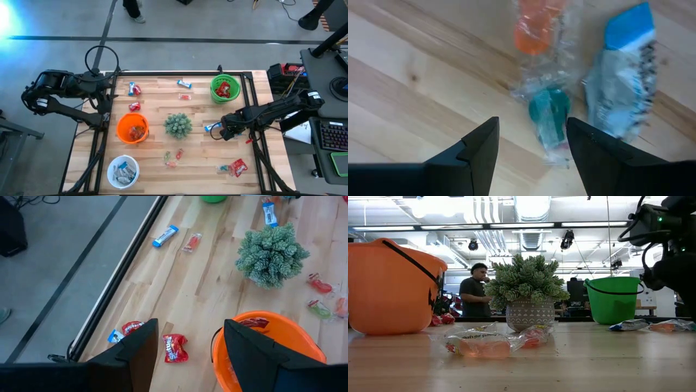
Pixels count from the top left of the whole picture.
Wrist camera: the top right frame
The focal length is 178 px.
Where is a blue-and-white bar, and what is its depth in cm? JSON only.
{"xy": [622, 93], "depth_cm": 9.1}
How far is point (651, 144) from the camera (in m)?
0.118
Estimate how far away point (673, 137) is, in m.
0.113
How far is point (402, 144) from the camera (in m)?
0.158
